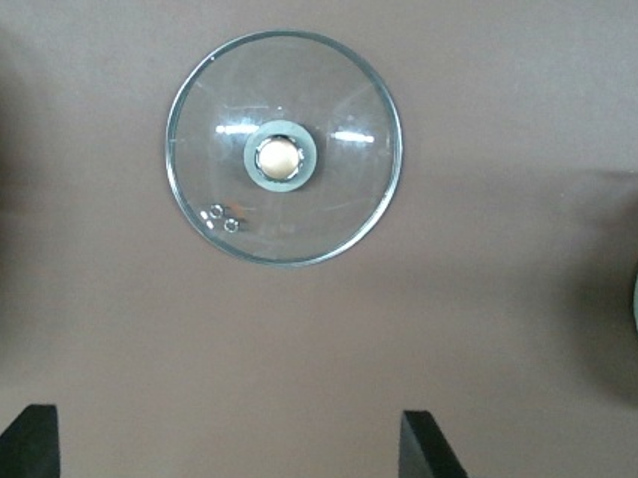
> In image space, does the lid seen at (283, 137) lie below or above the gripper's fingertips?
Above.
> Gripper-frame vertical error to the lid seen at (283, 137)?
Up by 10.9 cm.
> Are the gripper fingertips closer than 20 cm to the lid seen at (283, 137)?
Nope.
